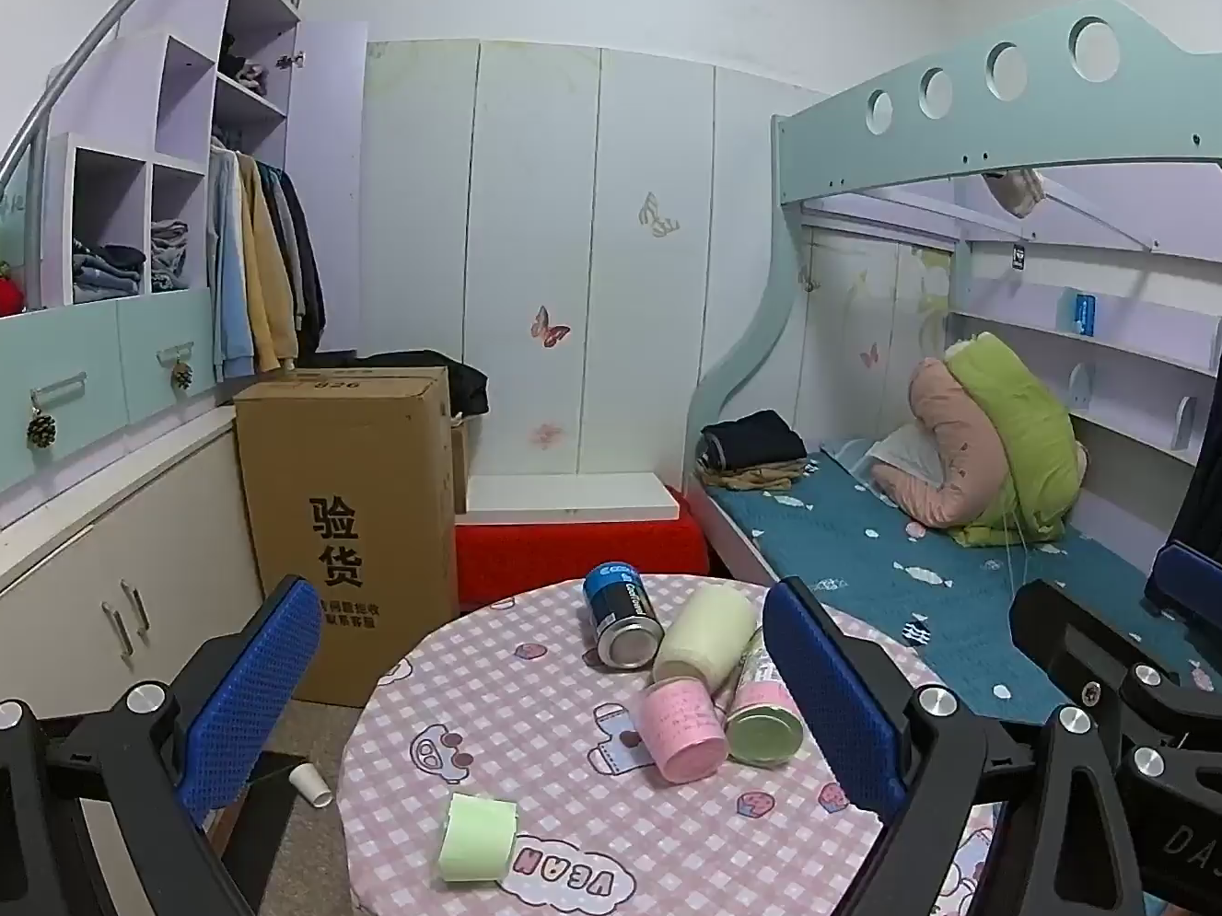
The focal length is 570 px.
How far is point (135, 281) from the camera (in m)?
0.856
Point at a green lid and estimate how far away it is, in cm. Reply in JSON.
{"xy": [766, 741], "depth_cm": 36.2}
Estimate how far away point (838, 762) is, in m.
0.072
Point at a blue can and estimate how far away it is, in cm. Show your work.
Location: (620, 615)
Edge pixels: (593, 623), (654, 609)
Size in the image = sqrt((654 - 593)^2 + (623 - 609)^2) = 63 px
Physical size: about 5.9 cm
Distance = focal length * physical size / size in the image = 570 * 5.9 / 63 = 53.4 cm
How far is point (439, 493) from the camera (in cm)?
119.7
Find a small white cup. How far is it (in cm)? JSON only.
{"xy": [311, 785], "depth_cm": 96.4}
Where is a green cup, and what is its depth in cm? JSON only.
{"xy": [479, 838], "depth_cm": 26.7}
